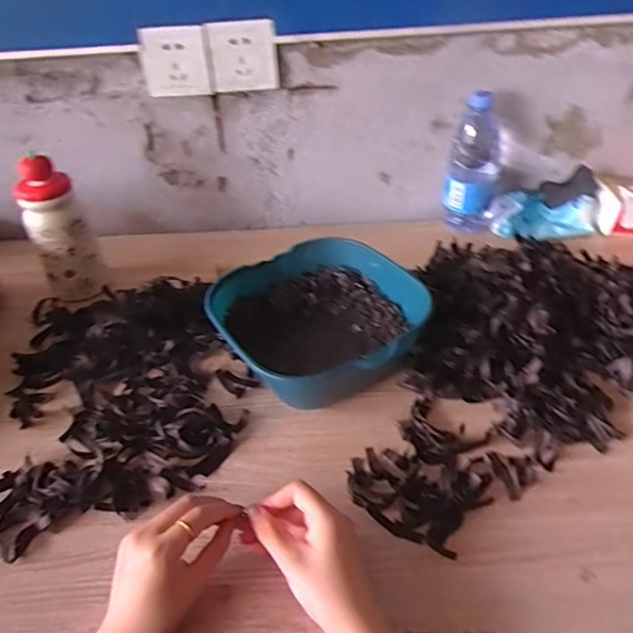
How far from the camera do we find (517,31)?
726mm

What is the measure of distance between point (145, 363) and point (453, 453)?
0.35m

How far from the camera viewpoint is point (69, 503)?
51.7 centimetres

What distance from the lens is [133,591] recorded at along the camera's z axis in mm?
396

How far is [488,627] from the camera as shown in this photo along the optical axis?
16.45 inches

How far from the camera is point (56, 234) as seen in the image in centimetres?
71.1

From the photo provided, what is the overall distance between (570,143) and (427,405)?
486mm

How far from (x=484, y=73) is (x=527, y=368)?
1.364ft

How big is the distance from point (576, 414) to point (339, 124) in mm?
498

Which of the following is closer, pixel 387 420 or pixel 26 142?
pixel 387 420

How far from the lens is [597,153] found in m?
0.83

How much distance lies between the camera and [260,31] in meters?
0.72

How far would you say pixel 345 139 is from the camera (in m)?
0.82

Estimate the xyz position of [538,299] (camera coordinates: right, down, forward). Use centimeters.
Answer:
(24.8, -1.9, 63.2)

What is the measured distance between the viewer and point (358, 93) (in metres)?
0.78

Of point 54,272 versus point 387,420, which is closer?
point 387,420

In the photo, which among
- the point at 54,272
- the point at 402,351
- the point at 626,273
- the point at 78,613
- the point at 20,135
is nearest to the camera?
the point at 78,613

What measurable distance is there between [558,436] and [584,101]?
1.646 feet

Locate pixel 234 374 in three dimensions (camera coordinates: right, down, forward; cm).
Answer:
(-9.2, 6.5, 63.4)

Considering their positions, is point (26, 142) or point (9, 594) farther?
point (26, 142)

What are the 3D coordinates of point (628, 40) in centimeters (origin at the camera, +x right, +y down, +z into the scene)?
(40.6, -36.0, 73.7)

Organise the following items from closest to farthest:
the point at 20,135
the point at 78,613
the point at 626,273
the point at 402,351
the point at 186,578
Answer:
the point at 186,578, the point at 78,613, the point at 402,351, the point at 626,273, the point at 20,135

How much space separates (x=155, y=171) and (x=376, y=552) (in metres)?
0.62
